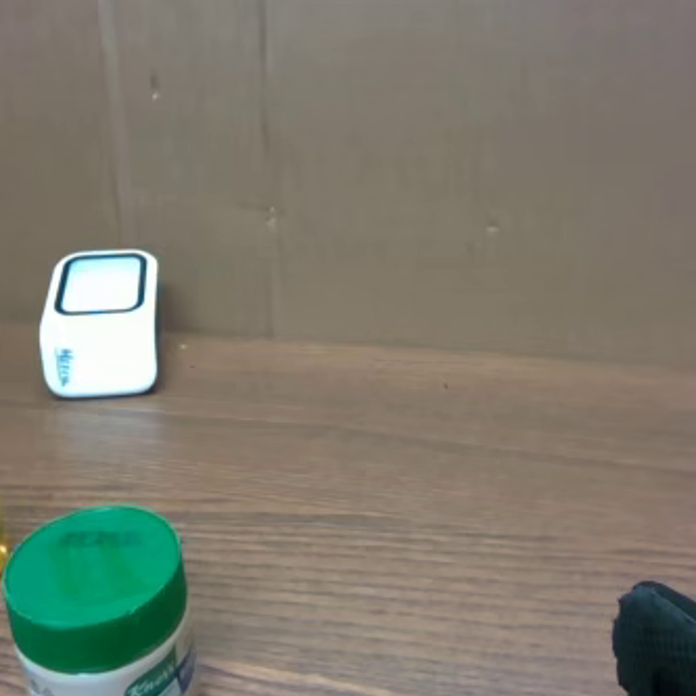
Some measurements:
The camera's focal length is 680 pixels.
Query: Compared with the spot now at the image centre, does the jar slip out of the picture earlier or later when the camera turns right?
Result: Earlier.
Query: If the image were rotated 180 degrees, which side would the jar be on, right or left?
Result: Right.
